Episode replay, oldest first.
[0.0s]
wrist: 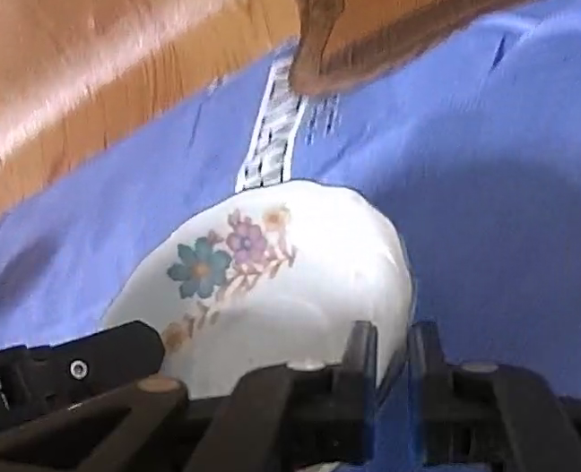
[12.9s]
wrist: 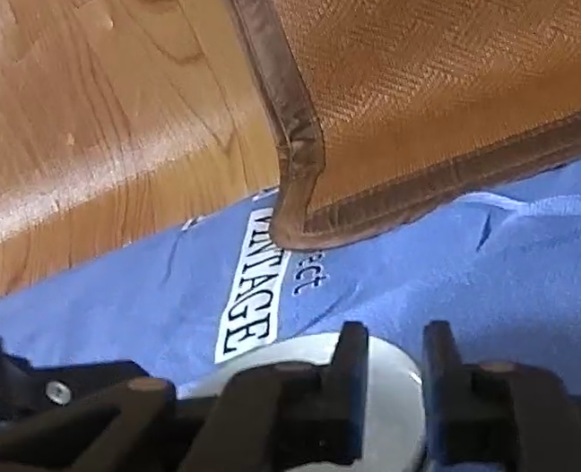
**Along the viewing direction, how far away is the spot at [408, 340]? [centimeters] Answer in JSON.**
{"value_cm": 26.2}

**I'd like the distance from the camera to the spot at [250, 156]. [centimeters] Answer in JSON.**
{"value_cm": 55.7}

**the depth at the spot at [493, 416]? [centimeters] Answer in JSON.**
{"value_cm": 9.0}

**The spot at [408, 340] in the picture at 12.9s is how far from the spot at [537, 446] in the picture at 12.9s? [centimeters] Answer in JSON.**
{"value_cm": 19.2}

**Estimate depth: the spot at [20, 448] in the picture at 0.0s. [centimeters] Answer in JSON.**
{"value_cm": 7.6}

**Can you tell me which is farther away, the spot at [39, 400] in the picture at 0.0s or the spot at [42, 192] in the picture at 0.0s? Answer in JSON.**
{"value": "spot at [42, 192] in the picture at 0.0s"}

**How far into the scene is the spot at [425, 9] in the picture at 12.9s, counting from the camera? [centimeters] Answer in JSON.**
{"value_cm": 47.1}

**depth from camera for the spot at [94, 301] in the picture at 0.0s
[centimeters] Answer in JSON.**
{"value_cm": 36.2}

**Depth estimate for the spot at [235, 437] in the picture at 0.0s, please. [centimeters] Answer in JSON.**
{"value_cm": 7.9}

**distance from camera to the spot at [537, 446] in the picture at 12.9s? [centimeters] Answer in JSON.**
{"value_cm": 7.2}

